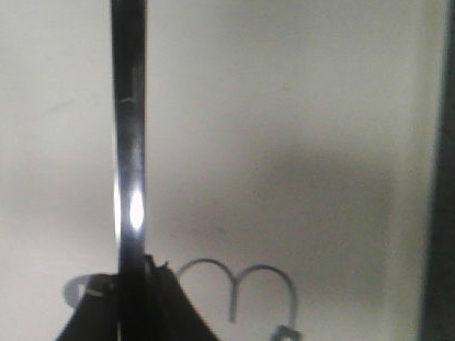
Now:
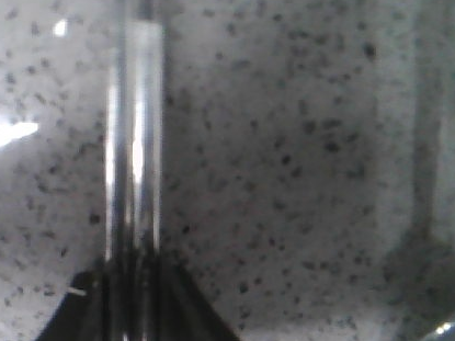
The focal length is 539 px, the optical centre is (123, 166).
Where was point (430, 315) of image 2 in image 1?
out of view
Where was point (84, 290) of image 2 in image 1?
on the gripper
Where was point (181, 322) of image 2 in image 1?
on the gripper
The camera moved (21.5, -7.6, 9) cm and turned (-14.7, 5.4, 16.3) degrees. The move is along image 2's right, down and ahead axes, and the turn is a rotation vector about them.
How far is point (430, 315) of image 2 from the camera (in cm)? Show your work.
In image 1: out of view, so can't triangulate
Depth ≈ 13.0 cm
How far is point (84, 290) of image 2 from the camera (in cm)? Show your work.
In image 1: it moves with the camera, so can't triangulate
Depth ≈ 10.4 cm
